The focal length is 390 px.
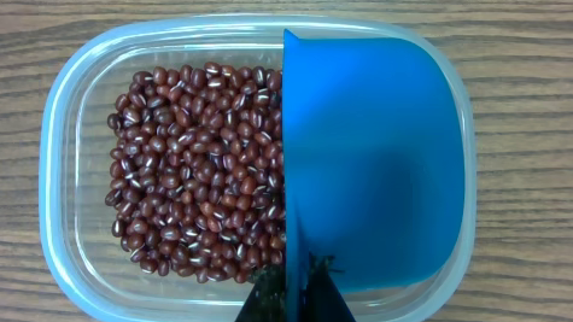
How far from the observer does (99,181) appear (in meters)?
0.179

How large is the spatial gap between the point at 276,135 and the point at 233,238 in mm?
46

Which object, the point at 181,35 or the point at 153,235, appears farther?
the point at 153,235

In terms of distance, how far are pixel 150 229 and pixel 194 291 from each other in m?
0.033

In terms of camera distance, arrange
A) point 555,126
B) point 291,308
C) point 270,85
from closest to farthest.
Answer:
point 291,308, point 270,85, point 555,126

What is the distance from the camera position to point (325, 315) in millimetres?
69

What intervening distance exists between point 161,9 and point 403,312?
19.6cm

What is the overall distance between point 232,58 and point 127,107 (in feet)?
0.165

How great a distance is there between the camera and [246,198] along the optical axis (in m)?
0.163

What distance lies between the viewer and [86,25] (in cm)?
22.2

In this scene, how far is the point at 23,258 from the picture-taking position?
22.8 cm

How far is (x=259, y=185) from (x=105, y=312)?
73 millimetres

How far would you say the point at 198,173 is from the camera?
16.6cm

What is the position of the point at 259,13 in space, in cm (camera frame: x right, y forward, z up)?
(-1.4, 21.5, 8.2)

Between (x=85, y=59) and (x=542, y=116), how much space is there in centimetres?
22.2

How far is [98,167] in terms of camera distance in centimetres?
17.6

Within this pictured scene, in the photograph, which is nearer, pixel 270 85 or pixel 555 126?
pixel 270 85

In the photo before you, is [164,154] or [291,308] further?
[164,154]

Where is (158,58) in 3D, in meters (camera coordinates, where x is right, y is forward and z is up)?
(-0.053, 0.163, 0.043)

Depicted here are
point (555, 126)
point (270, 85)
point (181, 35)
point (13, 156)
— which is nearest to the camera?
point (181, 35)

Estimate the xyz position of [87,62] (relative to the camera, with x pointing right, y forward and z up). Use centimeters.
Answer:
(-7.3, 14.6, 3.7)

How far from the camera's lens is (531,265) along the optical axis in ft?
0.681

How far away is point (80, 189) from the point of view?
0.531ft
